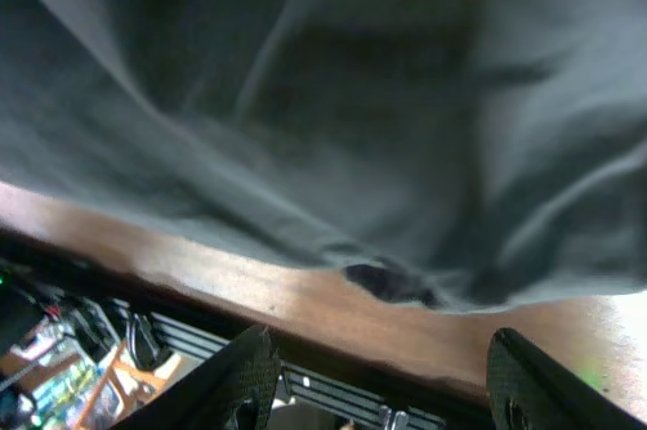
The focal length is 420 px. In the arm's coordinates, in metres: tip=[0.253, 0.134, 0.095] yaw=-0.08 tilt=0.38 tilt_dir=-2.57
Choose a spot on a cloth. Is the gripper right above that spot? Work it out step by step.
Cloth: pixel (411, 121)
Going straight down, the gripper lands at: (460, 132)
Gap right in the image ≈ -0.018 m
Gap up in the image ≈ 0.010 m
Image right, in the arm's axes = (cos(yaw), sin(yaw)) = (cos(-0.08), sin(-0.08)) = (0.997, -0.080)
Image up, in the arm's axes = (-sin(yaw), cos(yaw)) = (0.080, 0.997)
Move = gap right · image right + gap up · image up = -0.018 · (0.997, -0.080) + 0.010 · (0.080, 0.997) = (-0.017, 0.011) m
New position = tip + move = (0.253, 0.134) + (-0.017, 0.011) = (0.236, 0.145) m
Distance to move = √((-0.017)² + 0.011²) = 0.02025 m
Lined up (within 0.02 m)? 0.02025 ≥ 0.02, so no
